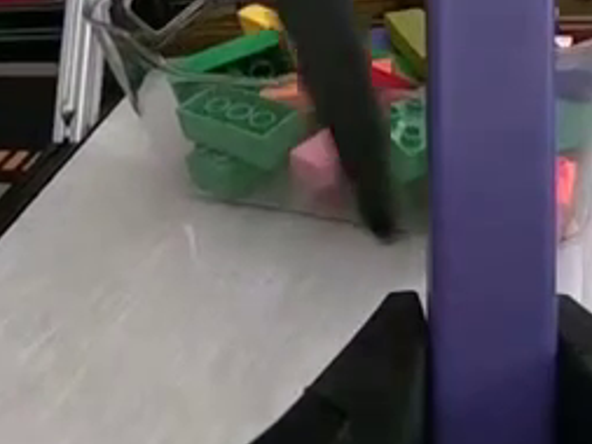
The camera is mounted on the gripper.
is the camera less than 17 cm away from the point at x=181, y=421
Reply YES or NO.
NO

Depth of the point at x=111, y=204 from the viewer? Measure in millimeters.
about 441 mm

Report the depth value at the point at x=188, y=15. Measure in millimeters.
about 486 mm

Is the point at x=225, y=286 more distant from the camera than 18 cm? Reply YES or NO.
YES

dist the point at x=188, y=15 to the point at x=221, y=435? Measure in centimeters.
about 28.5 cm

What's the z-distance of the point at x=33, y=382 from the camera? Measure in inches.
about 13.6 in

